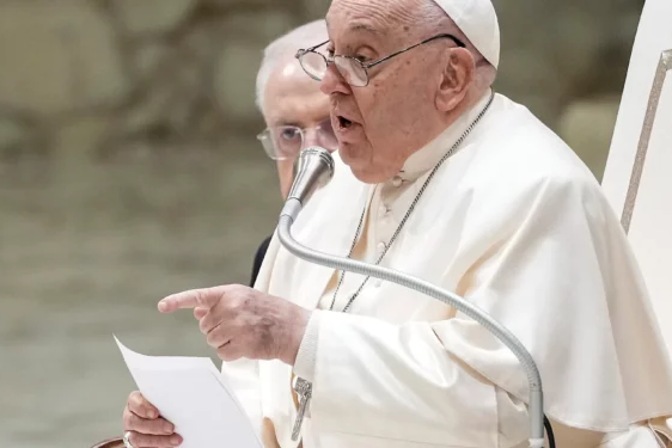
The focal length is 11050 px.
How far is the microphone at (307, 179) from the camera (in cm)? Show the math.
Opposite edges: (315, 146), (291, 222)
Actual size parallel to the image plane ≈ 8.5 cm
Size in the image = sqrt((315 - 291)^2 + (222 - 146)^2) = 80 px
Distance = focal length * actual size / size in the image = 11050 * 8.5 / 80 = 1174.1 cm
